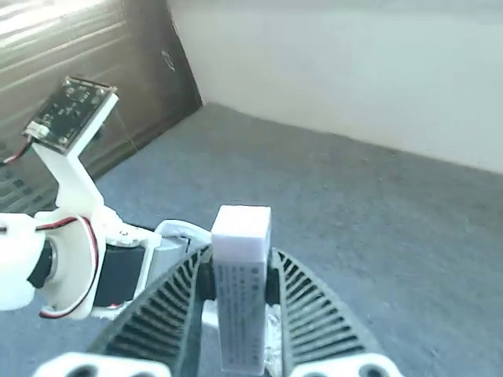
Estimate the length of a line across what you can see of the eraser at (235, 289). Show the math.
Physical size ≈ 1.7 cm
Endpoints: (215, 289), (266, 290)
Size in pixels = √((266 − 215)² + (290 − 289)²) = 51 px
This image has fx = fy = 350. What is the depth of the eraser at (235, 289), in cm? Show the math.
Distance = focal length × physical size ÷ size in pixels = 350 × 1.7 ÷ 51 = 11.7 cm
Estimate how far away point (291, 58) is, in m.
0.585
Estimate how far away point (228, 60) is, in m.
0.688
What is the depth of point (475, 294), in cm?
36.8
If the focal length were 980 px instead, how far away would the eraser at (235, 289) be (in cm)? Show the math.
Distance = focal length × physical size ÷ size in pixels = 980 × 1.7 ÷ 51 = 32.7 cm
